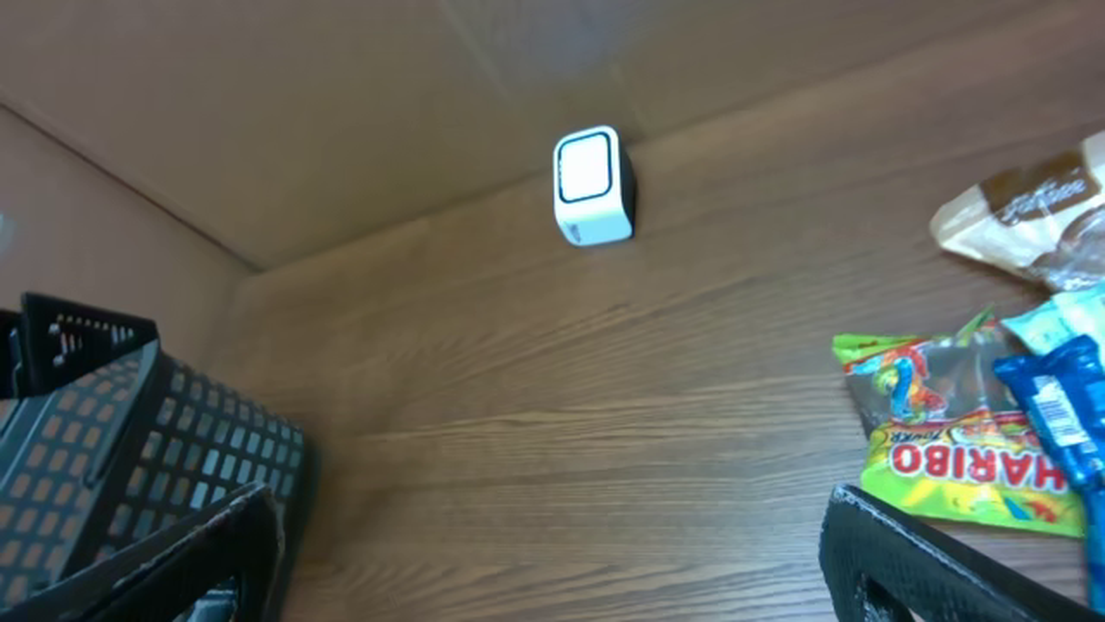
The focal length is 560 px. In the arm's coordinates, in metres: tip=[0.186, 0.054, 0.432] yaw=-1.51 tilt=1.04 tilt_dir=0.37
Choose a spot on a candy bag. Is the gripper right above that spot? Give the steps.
Candy bag: pixel (960, 467)
Going straight down, the gripper lands at: (810, 614)
Offset right in the picture ≈ 0.126 m
Offset up in the picture ≈ 0.092 m
Picture right, in the arm's axes = (cos(yaw), sin(yaw)) = (cos(-1.51), sin(-1.51)) = (0.061, -0.998)
Picture up, in the arm's axes = (-sin(yaw), cos(yaw)) = (0.998, 0.061)
Move = offset right * picture right + offset up * picture up = 0.126 * (0.061, -0.998) + 0.092 * (0.998, 0.061) = (0.100, -0.120) m
Target = tip + move = (0.186, 0.054) + (0.100, -0.120) = (0.286, -0.066) m
Distance to move = sqrt(0.100^2 + (-0.120)^2) = 0.156 m
Lined up (within 0.02 m)? 0.156 >= 0.02, so no
